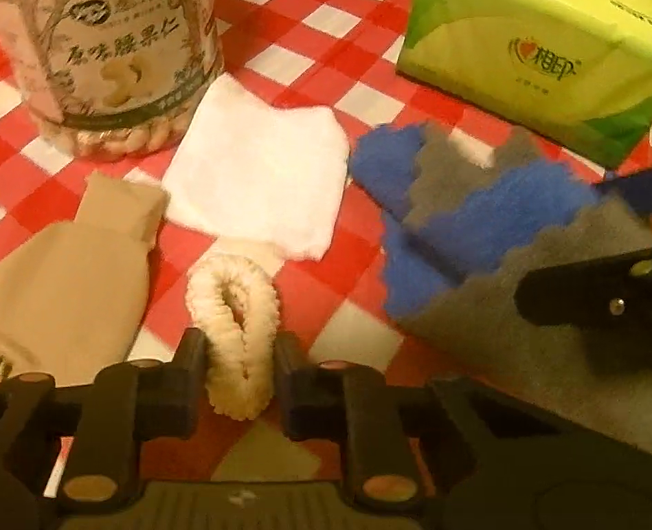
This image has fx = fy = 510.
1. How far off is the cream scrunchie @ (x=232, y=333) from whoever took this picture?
149 millimetres.
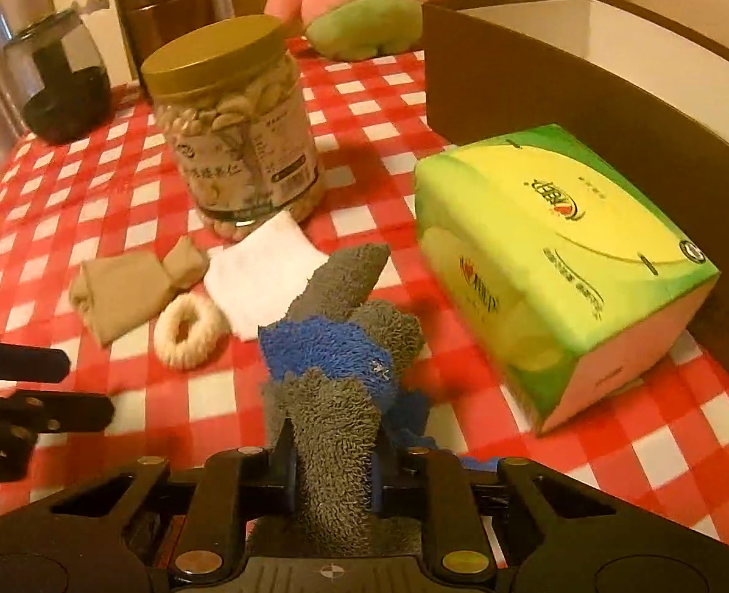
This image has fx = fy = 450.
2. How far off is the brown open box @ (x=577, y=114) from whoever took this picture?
236 millimetres.
